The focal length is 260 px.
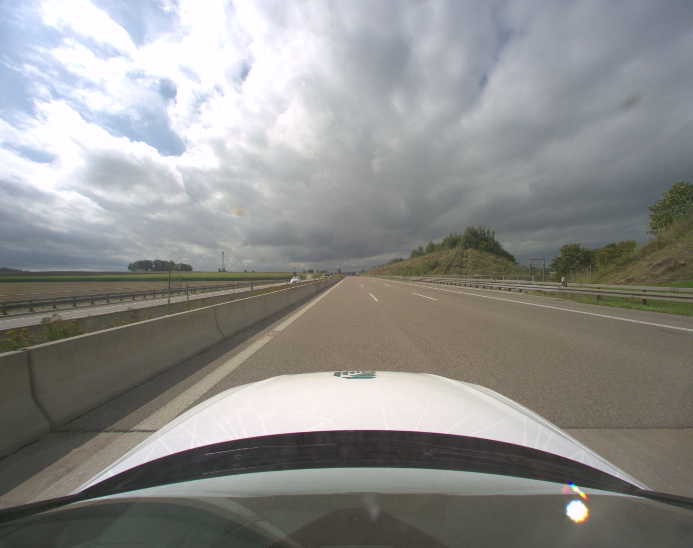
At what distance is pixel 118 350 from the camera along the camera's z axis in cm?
360

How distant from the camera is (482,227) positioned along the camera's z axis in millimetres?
65205

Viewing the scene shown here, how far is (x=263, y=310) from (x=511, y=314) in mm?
9185

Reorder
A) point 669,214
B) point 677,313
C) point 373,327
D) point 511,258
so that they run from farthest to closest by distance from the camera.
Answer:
point 511,258 > point 669,214 > point 677,313 > point 373,327

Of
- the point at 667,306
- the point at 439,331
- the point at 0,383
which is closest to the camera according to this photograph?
the point at 0,383

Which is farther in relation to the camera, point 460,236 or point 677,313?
point 460,236

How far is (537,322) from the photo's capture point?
26.4ft

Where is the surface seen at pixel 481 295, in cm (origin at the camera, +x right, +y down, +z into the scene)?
(921, 160, 1839)

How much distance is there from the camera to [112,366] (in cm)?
344

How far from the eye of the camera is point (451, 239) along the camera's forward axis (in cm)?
7369

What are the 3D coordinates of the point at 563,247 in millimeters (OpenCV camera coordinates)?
(45201, -5230, 55323)

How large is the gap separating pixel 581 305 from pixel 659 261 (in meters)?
8.00

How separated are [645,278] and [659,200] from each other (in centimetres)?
1968

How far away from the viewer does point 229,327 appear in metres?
6.55

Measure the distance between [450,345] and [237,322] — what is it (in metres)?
5.49

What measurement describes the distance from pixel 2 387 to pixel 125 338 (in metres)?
1.32

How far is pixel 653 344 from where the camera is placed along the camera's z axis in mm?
5478

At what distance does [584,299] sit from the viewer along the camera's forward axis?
1356 centimetres

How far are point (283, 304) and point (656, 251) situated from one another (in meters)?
24.3

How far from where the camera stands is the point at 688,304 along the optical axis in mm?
11194

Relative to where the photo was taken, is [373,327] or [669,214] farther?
[669,214]

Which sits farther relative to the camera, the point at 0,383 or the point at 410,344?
the point at 410,344

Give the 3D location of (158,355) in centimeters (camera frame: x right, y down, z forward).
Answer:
(-314, 133, 422)
